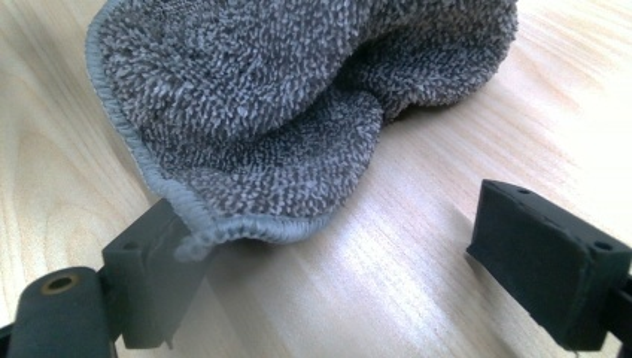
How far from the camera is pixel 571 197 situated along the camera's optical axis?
0.109 meters

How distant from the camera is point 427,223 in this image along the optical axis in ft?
0.346

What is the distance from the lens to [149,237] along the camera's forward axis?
65 mm

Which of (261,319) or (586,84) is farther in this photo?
(586,84)

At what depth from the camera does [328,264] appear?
0.100 metres

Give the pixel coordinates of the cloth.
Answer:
(283, 127)

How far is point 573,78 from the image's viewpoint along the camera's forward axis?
135 millimetres

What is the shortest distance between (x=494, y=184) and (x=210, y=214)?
0.225 ft

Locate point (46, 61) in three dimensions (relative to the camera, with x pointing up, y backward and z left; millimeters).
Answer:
(53, -143, 120)

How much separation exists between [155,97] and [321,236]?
2.42 inches

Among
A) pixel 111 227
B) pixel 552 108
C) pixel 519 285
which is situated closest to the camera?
pixel 519 285

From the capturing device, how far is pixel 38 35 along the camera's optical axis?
0.499 ft

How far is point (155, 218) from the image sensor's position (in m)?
0.073

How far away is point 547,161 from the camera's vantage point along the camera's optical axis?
116 mm

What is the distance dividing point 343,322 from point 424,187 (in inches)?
2.05

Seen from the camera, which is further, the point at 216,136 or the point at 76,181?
the point at 76,181

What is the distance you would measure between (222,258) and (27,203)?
7.3cm

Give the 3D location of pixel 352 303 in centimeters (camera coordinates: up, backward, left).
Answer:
(-3.6, -9.4, -1.1)
